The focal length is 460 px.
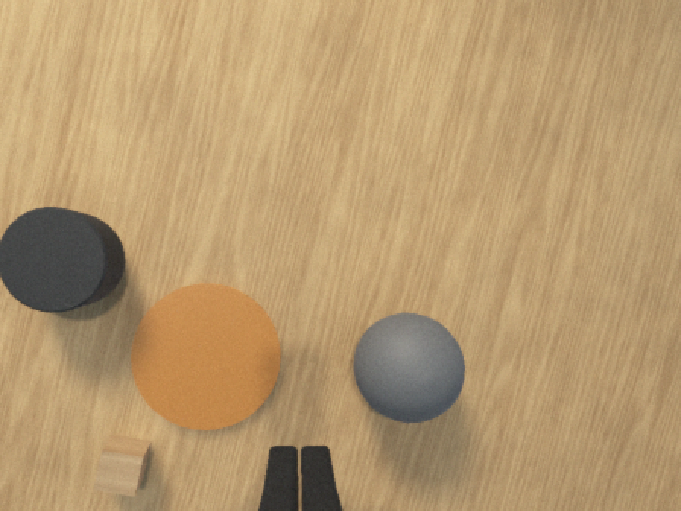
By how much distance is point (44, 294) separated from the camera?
0.223 metres

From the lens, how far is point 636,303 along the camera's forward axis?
13.33 inches

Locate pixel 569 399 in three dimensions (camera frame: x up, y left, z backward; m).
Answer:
(-0.099, -0.154, -0.329)

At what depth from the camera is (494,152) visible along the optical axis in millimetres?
317

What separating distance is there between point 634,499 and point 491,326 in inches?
6.46

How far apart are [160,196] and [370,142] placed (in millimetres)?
135

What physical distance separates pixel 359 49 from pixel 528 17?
114 mm

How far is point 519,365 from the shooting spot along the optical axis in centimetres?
32.1

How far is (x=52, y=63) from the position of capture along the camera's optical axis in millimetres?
259

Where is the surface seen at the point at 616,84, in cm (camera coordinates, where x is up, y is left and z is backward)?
(11.2, -18.0, -33.4)

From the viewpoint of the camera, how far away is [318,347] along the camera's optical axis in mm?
292

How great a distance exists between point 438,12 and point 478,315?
0.641 ft

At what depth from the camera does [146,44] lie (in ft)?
0.888

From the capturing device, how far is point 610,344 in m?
0.335
